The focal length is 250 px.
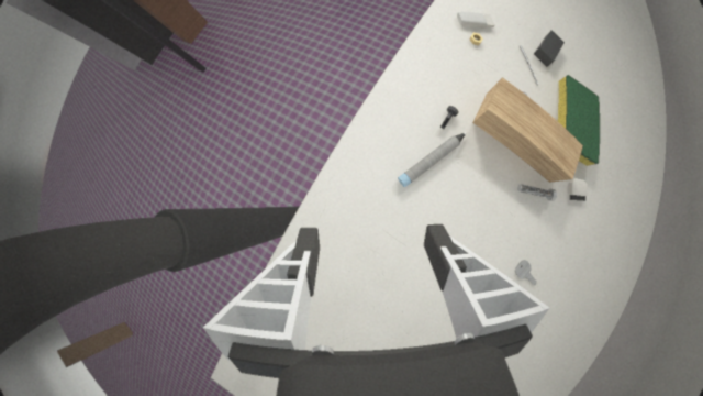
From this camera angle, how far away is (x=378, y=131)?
27.3 cm

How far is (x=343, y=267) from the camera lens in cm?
27.3

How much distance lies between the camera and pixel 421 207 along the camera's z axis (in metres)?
0.266

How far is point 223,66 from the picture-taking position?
4.166 ft

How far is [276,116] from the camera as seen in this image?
1.221m

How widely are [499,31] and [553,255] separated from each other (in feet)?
1.057

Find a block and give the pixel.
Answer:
[528, 132]

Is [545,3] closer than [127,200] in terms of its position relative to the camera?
Yes

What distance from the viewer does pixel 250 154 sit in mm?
1229

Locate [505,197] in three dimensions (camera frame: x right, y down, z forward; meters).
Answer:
(0.183, -0.001, 0.256)

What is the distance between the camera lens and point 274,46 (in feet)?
4.063

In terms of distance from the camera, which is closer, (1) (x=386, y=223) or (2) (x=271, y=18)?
(1) (x=386, y=223)

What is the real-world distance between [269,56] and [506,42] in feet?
4.420

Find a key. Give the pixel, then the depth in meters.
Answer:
(525, 271), 0.248 meters

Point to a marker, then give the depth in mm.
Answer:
[431, 160], 253 mm

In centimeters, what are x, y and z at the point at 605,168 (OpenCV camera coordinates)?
(39.2, -4.5, 23.7)

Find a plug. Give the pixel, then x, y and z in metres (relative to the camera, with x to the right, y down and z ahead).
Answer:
(578, 189), at (0.304, -0.011, 0.235)

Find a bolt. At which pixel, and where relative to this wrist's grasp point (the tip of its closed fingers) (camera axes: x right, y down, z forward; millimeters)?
[450, 113], offset (103, -113, 142)

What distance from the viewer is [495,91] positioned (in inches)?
8.45

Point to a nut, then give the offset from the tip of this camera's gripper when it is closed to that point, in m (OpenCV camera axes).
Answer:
[476,36], offset (0.160, -0.238, 0.147)

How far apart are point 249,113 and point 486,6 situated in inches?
49.28

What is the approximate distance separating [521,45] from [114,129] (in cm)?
256.4

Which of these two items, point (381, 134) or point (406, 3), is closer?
point (381, 134)
